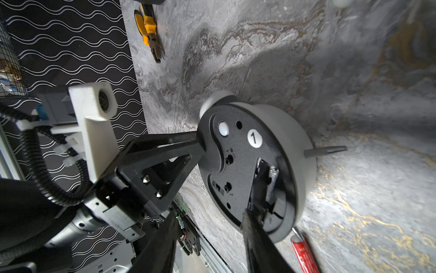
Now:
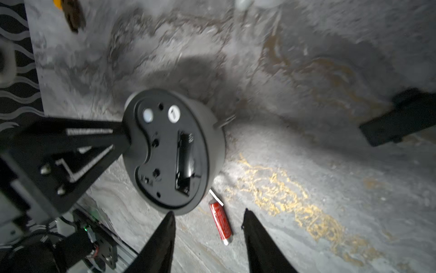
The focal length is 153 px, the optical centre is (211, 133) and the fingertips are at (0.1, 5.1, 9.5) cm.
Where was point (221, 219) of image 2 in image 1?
[309, 264]
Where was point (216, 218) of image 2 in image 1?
[302, 260]
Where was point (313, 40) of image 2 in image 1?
out of view
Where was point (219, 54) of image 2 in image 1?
[301, 65]
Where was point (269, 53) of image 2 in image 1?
[398, 53]
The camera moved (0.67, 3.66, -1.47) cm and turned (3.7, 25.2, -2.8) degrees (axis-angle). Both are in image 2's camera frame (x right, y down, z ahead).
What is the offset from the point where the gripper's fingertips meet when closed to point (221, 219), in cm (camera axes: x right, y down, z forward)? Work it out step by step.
Match in image 1: (309, 264)
Lens distortion: small
Without the rotation = (309, 264) rotated by (-3.7, -25.2, 2.8) degrees = (228, 263)
Parallax in y = 263 - 219 = 44 px
Pixels from centre = 263 - 133 = 130 px
Depth = (focal length × move down - pixels from centre × move ahead) / parallax = (153 × 3.66 - 130 × (-1.47)) / 44 = (559.98 - (-191.1)) / 44 = 751.08 / 44 = 17.1 cm
Right of the camera ≈ 1.2 cm
Down from the camera ≈ 9.0 cm
From the fingertips = (right, down, depth) - fingertips = (1.2, 9.0, 17.1) - (0.1, 5.1, 9.5) = (1.1, 3.9, 7.6) cm
Would closing now pinch that exact spot? no
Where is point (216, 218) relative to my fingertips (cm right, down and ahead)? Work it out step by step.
Match in image 1: (302, 260)
Lens distortion: small
Without the rotation = (302, 260) rotated by (-3.7, -25.2, 2.8) degrees = (223, 261)
Parallax in y = 261 - 218 = 43 px
Pixels from centre = 261 - 133 = 128 px
Depth = (focal length × move down - pixels from centre × move ahead) / parallax = (153 × 3.66 - 128 × (-1.47)) / 43 = (559.98 - (-188.16)) / 43 = 748.14 / 43 = 17.4 cm
Right of the camera ≈ 0.6 cm
Down from the camera ≈ 9.0 cm
From the fingertips = (right, down, depth) - fingertips = (0.6, 9.0, 17.4) - (0.1, 5.1, 9.5) = (0.5, 3.9, 7.9) cm
Would closing now pinch that exact spot? no
